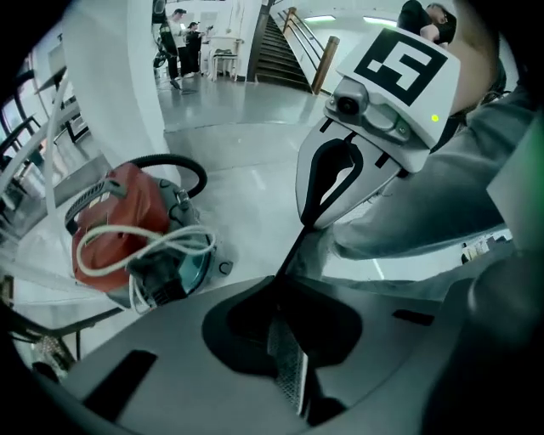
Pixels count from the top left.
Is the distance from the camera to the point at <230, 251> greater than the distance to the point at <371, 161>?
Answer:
Yep.
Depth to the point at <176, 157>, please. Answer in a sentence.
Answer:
The depth is 13.7 in.
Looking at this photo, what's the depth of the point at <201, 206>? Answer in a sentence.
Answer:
It's roughly 24.5 in from the lens.
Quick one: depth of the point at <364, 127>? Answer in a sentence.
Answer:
It's 3.3 in away.
